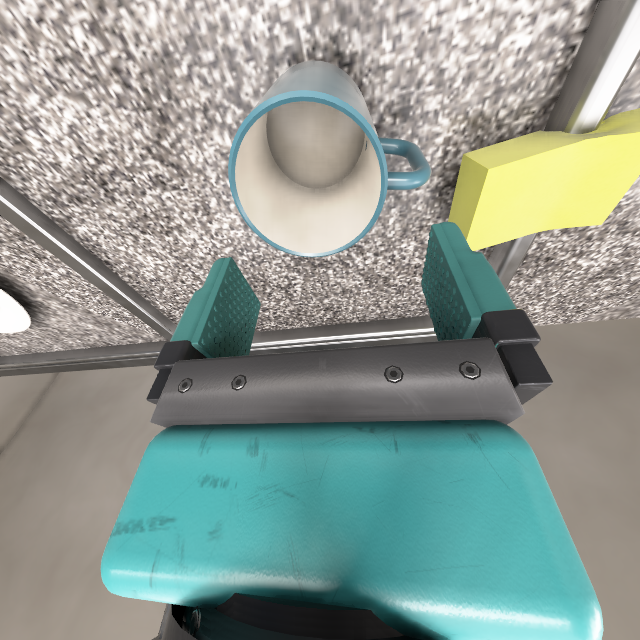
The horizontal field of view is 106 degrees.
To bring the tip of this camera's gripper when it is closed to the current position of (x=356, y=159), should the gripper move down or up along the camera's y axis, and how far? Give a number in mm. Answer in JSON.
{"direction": "up", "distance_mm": 127}

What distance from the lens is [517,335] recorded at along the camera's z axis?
6.6 centimetres

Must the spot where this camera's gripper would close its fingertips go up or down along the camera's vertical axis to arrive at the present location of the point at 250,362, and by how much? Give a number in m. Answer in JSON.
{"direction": "down", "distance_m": 0.039}

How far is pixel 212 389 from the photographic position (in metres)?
0.070

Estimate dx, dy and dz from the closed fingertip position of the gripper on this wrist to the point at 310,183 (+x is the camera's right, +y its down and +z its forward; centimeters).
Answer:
(-1.5, -11.5, 12.1)

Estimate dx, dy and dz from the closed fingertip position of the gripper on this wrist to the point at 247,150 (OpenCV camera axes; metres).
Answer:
(-0.055, -0.090, 0.037)

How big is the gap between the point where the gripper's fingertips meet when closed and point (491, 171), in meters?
0.161

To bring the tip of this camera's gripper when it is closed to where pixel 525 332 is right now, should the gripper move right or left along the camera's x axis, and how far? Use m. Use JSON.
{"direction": "right", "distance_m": 0.051}

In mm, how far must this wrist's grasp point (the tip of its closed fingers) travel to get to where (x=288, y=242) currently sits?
82

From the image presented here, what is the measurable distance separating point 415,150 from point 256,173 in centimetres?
12.4

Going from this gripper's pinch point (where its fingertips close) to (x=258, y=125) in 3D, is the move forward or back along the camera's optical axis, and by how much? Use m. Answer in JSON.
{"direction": "forward", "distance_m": 0.051}

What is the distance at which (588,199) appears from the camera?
8.37 inches

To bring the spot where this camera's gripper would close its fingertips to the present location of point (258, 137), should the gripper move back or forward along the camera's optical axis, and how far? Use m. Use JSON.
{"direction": "forward", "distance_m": 0.062}

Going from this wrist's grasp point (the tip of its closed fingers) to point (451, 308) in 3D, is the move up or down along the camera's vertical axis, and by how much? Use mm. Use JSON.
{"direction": "down", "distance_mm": 22}

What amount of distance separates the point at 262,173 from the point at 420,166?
0.125 meters

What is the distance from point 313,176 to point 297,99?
0.430 ft

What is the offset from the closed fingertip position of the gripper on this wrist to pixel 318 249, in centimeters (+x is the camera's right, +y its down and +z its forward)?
(-0.7, -3.1, 6.7)

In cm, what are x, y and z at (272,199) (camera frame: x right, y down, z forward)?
(-4.1, -10.4, 20.8)

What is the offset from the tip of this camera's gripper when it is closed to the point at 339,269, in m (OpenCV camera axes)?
(0.023, -0.047, 0.221)

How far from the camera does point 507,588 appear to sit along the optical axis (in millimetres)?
37
